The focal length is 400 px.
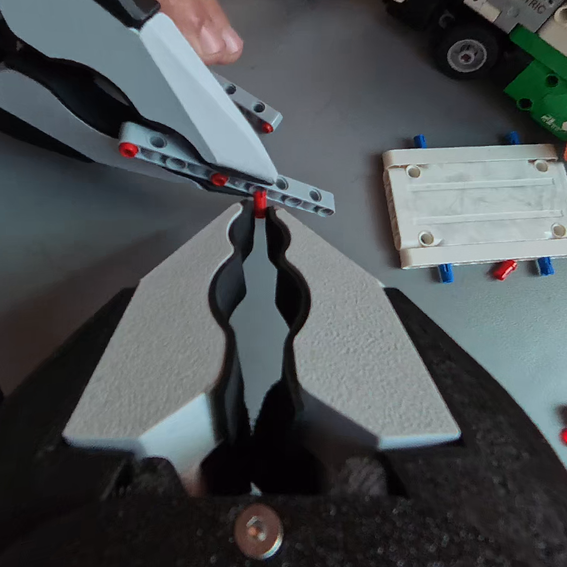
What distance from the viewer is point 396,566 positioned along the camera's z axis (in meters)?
0.050

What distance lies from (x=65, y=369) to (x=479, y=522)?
71 millimetres

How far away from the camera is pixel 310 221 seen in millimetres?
183

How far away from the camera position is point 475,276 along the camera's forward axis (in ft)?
0.622

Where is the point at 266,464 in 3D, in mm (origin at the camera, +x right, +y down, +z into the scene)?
(-7, 67, 158)

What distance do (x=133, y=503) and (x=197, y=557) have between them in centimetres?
1.1

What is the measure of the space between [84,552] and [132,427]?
0.063 ft

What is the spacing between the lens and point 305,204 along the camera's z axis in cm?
16.2

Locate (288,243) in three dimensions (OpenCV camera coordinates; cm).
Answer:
(0.1, -1.2, 11.2)

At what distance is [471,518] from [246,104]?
173 millimetres

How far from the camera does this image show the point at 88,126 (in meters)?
0.132

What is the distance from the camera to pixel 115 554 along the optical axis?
49mm

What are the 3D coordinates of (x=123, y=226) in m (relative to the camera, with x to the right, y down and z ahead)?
(-0.071, -0.026, 0.170)

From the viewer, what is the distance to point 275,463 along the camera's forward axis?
15.7 cm

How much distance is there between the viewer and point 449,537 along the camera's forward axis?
0.173 ft

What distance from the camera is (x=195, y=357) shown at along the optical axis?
79mm
